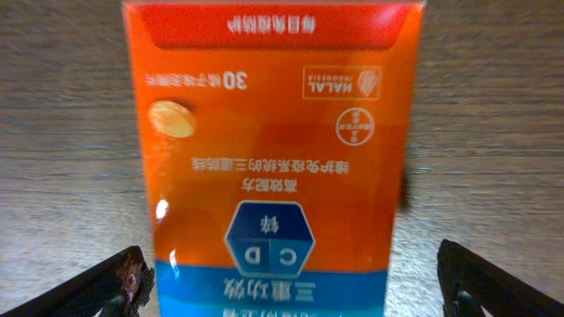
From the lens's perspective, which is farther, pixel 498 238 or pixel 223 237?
pixel 498 238

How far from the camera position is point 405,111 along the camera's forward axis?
6.7 cm

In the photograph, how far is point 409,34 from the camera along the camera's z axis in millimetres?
62

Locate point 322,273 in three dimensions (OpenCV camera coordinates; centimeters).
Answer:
(1.1, 3.1, 7.6)

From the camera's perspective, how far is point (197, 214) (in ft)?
0.243

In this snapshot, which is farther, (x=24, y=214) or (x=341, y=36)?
(x=24, y=214)

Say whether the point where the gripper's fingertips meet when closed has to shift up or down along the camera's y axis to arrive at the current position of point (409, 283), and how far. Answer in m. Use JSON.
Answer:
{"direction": "down", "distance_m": 0.019}

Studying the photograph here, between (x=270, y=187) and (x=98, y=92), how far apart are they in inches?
3.52

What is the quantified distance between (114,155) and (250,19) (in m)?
0.090

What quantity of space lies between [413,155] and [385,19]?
0.061 meters

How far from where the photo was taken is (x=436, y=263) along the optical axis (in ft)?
0.285

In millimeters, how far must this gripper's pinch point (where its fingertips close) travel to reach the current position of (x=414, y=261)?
62

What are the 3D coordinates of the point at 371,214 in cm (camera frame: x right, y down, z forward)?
(2.3, 1.4, 7.2)

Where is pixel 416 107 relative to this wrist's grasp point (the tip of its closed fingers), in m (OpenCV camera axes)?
(0.050, -0.053, 0.009)

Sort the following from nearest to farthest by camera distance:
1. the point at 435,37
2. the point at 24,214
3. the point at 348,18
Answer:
the point at 348,18 → the point at 435,37 → the point at 24,214

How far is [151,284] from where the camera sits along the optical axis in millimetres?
92

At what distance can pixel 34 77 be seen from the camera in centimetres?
11.5

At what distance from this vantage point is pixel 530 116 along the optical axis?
10.2cm

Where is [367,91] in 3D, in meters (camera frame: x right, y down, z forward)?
(0.020, -0.015, 0.065)

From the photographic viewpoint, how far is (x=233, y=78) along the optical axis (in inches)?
2.61

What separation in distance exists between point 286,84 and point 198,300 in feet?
0.208

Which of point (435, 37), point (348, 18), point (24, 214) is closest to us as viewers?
point (348, 18)

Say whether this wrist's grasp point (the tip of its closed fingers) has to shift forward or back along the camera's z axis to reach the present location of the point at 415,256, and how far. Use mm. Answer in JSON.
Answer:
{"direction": "forward", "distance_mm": 23}

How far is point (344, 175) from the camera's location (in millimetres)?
70

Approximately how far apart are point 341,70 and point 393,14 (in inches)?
0.62

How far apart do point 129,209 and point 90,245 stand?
1.09 inches

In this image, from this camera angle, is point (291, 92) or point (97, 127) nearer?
point (291, 92)
